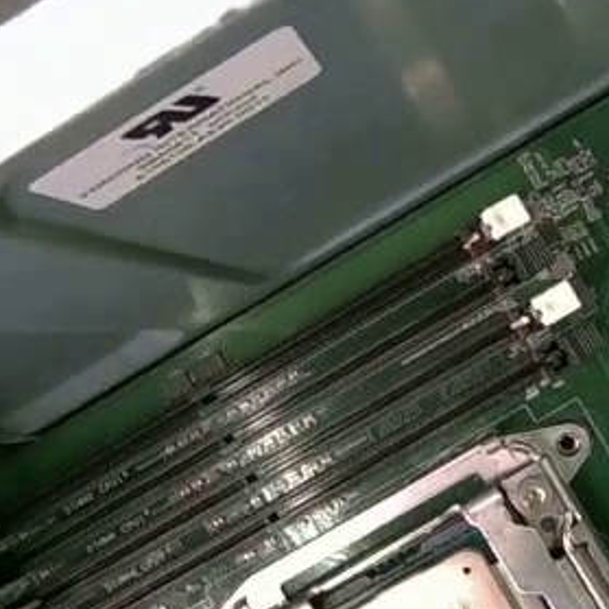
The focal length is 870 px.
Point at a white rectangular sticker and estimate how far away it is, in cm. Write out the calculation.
Pixel: (271, 66)
Edge pixels: (60, 200), (304, 47)
Size in pixels = sqrt((304 - 60)**2 + (200 - 47)**2) = 288 px
Actual size ~ 3.0 cm
Depth = focal length * actual size / size in pixels = 870 * 3.0 / 288 = 9.1 cm
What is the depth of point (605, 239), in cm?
19.4
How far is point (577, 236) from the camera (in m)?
0.19
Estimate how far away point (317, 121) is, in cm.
11.2
